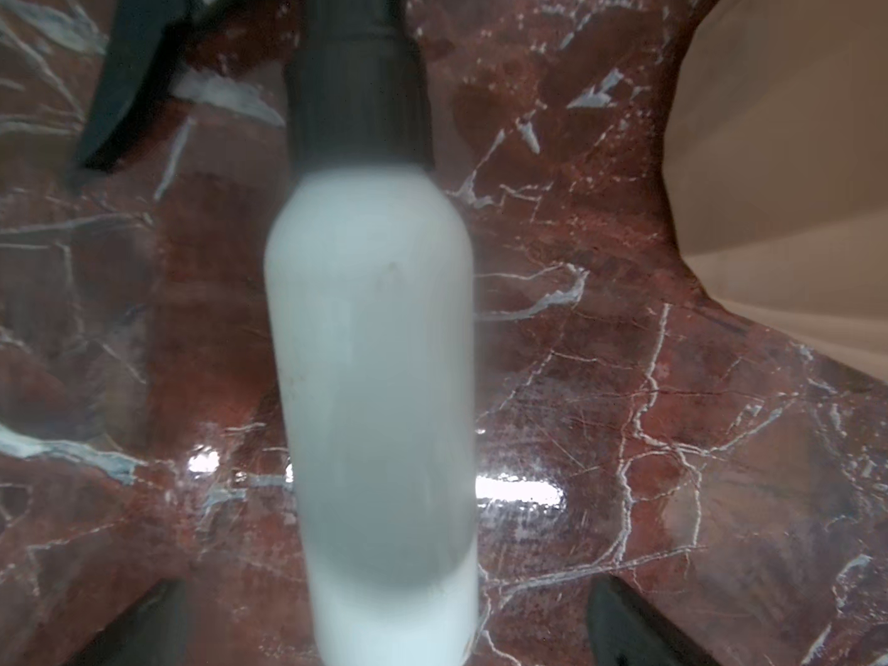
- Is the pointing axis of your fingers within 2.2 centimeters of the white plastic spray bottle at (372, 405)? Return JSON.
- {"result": false}
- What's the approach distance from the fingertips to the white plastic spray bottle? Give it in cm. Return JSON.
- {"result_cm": 1.0}
